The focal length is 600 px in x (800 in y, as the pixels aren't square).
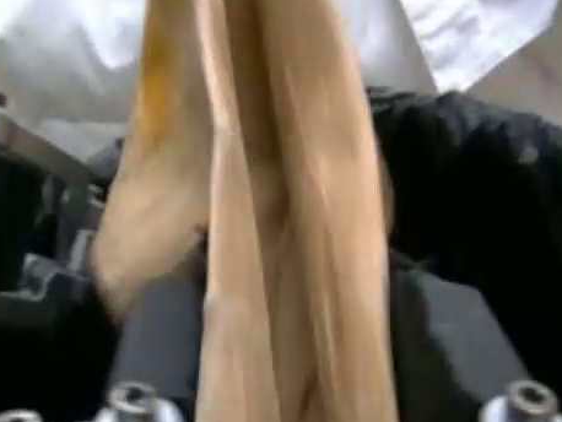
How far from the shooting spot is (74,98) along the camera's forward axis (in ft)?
1.423

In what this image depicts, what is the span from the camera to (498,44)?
48.4cm

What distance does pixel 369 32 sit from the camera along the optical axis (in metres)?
0.516

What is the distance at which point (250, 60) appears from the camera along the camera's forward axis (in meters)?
0.121

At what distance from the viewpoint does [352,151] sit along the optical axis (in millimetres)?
113

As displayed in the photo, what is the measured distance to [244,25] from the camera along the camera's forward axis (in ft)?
0.397

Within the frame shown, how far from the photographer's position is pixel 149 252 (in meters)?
0.125

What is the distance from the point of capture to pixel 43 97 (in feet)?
1.394

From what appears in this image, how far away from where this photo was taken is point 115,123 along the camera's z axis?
1.489ft
